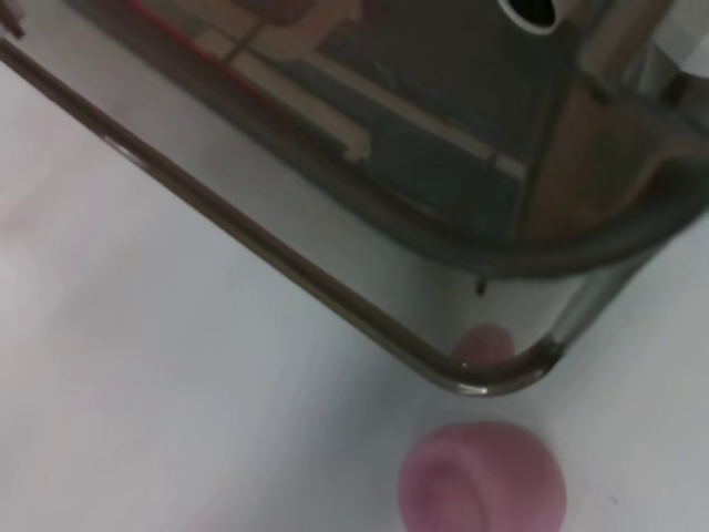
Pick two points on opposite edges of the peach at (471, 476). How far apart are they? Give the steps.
True span ≈ 7.2 cm
Edge pixels: (400, 476), (562, 476)
Span in the image = 562 - 400 = 162 px
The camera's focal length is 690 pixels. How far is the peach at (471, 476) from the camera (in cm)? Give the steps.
Distance from the camera = focal length · true span / span in the image = 690 · 7.2 / 162 = 30.7 cm
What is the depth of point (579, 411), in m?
0.32
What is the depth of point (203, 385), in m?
0.34
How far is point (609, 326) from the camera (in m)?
0.33
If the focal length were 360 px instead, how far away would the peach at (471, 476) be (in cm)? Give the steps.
Distance from the camera = focal length · true span / span in the image = 360 · 7.2 / 162 = 16.0 cm
